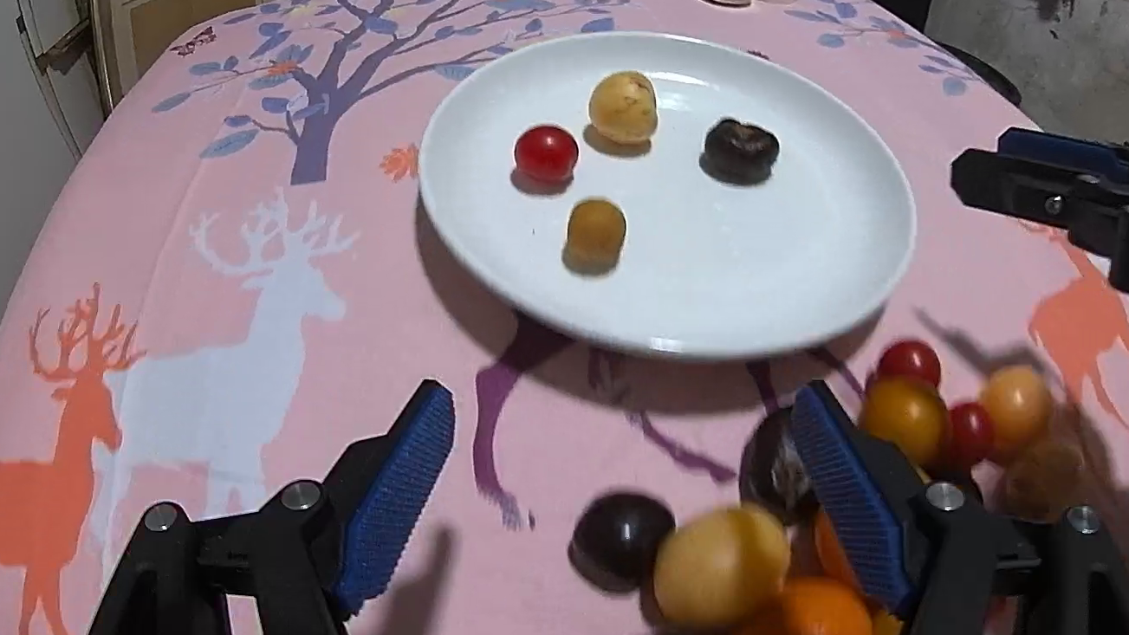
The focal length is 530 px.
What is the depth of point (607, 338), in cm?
17.7
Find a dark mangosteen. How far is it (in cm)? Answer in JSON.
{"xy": [741, 150], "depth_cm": 27.6}
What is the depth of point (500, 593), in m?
0.145
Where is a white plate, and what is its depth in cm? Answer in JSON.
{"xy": [769, 280], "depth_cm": 24.2}
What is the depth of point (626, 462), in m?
0.184
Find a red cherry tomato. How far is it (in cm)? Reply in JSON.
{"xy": [546, 154], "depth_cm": 25.4}
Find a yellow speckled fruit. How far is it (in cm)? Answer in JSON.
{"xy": [622, 108], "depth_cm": 27.7}
